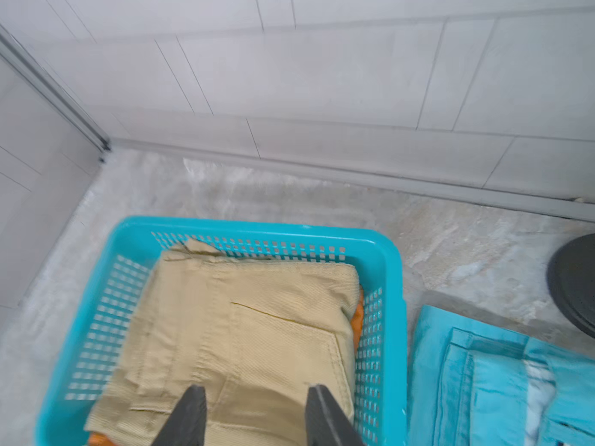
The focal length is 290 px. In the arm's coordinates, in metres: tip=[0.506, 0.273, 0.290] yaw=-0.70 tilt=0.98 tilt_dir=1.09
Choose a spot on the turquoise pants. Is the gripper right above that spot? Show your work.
Turquoise pants: pixel (502, 396)
Going straight down, the gripper lands at: (331, 388)
Gap right in the image ≈ 0.152 m
Gap up in the image ≈ -0.005 m
Image right, in the arm's axes = (cos(yaw), sin(yaw)) = (cos(-0.70), sin(-0.70)) = (0.765, -0.644)
Image up, in the arm's axes = (-sin(yaw), cos(yaw)) = (0.644, 0.765)
Move = gap right · image right + gap up · image up = 0.152 · (0.765, -0.644) + (-0.005) · (0.644, 0.765) = (0.113, -0.102) m
New position = tip + move = (0.506, 0.273) + (0.113, -0.102) = (0.619, 0.171) m
Length of the move = √(0.113² + (-0.102)²) = 0.152 m
Lined up (within 0.02 m)? 0.152 ≥ 0.02, so no
